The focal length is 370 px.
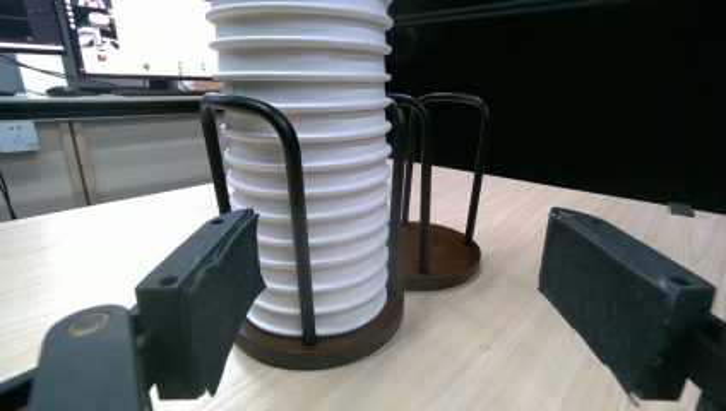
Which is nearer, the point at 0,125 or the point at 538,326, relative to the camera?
the point at 538,326

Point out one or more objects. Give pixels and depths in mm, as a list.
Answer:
- monitor [137, 38]: 1488 mm

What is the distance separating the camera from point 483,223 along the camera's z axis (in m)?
0.386

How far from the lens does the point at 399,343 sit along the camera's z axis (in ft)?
0.679

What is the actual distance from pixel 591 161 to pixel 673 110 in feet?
0.629

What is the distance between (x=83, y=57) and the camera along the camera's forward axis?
1397 millimetres

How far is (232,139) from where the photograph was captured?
0.573 feet

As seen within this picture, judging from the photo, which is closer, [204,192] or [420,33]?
[204,192]

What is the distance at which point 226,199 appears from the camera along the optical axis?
0.659 ft

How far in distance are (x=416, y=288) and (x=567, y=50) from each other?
3.113 feet

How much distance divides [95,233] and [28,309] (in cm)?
13.0

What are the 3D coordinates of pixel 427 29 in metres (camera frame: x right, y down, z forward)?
(0.224, -0.618, 1.302)

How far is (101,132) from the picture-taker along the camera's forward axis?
123.3 centimetres

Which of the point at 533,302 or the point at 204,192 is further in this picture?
the point at 204,192

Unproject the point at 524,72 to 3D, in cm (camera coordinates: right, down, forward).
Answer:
(45.1, -37.2, 103.4)

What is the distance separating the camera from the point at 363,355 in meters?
0.194

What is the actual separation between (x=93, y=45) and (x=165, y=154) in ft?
1.678

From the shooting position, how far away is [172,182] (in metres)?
1.424
